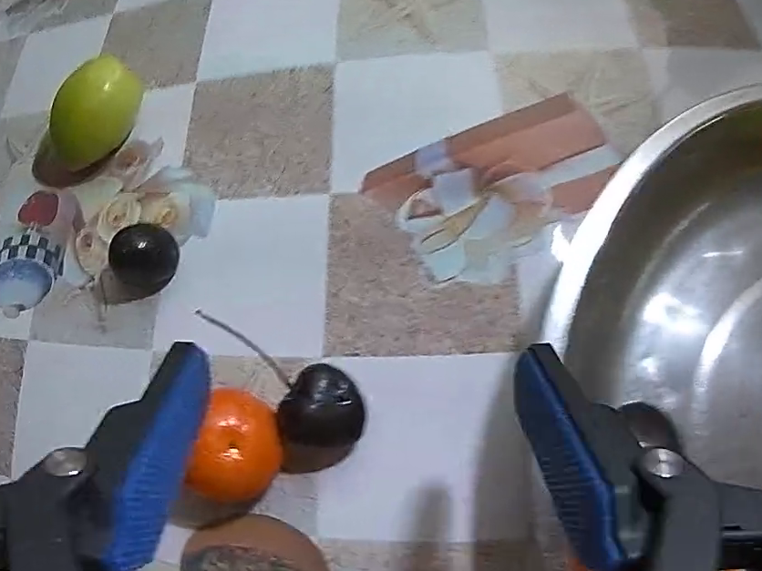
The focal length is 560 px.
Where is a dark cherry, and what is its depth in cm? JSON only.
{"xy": [322, 405], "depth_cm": 16.0}
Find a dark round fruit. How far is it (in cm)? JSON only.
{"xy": [143, 253], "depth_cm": 19.4}
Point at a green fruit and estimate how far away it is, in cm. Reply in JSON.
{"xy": [93, 111], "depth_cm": 21.8}
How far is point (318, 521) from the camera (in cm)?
16.1
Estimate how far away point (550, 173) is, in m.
0.20
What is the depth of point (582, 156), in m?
0.20
